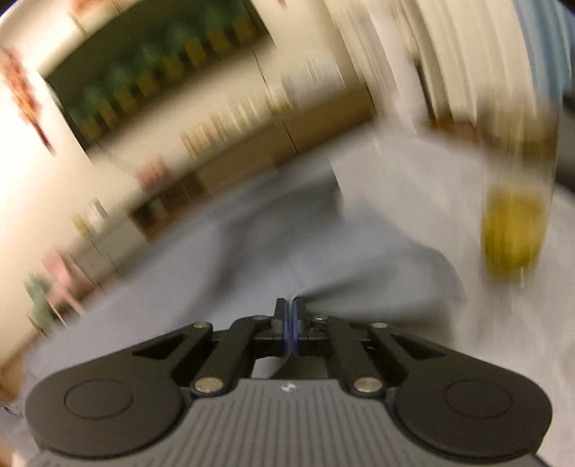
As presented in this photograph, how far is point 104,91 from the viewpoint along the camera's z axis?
1.30 m

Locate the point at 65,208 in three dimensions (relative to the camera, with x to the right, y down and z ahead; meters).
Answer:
(-1.844, -0.348, 1.686)

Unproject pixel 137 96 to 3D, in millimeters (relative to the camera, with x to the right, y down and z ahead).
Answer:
(-1021, -1048, 1424)

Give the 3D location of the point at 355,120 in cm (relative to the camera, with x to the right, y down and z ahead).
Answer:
(47.8, -89.1, 167.6)

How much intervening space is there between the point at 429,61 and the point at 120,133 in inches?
92.48

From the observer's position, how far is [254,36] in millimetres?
1451

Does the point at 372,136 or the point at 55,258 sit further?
the point at 55,258

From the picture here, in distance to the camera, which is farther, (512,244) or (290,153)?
(290,153)

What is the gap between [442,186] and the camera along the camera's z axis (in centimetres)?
35.2

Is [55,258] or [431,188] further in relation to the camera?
[55,258]

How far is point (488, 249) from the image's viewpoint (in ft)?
0.71

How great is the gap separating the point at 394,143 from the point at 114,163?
6.498 ft

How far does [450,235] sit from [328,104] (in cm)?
158.7

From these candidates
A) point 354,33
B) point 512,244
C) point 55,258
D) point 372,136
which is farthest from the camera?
point 55,258

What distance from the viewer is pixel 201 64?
1459 mm

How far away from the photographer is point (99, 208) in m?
1.72

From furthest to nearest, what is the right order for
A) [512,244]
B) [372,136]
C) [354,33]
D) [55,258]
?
[55,258], [354,33], [372,136], [512,244]

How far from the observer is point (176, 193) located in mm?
1766

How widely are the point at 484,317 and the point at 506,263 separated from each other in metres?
0.06

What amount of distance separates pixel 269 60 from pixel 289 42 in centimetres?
23.0

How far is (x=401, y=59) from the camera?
144.0 centimetres

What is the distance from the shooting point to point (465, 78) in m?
1.24

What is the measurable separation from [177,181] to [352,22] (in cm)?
167.7
